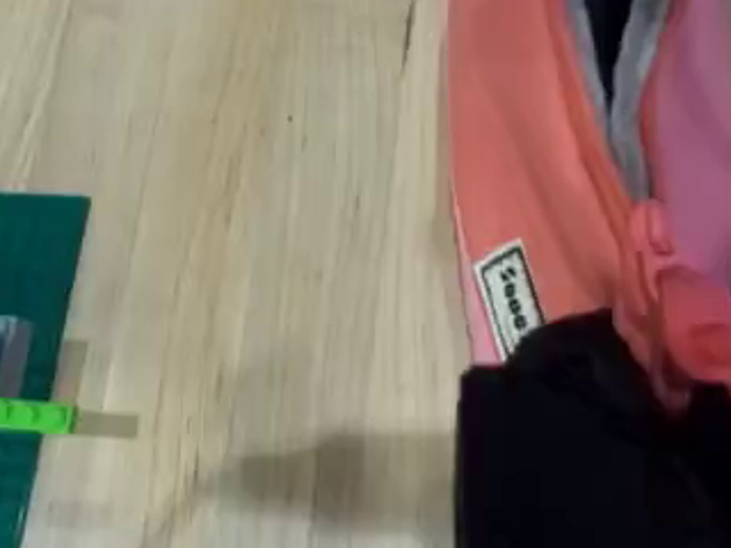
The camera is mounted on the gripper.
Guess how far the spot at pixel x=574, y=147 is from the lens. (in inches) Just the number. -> 7.5
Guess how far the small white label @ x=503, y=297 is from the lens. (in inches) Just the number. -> 8.2
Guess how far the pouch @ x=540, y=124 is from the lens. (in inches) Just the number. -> 7.8
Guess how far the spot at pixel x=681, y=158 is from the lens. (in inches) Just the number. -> 7.4
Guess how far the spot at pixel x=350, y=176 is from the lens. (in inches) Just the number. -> 11.9
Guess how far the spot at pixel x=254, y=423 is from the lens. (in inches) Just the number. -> 11.2
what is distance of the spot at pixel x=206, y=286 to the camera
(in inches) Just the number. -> 11.8
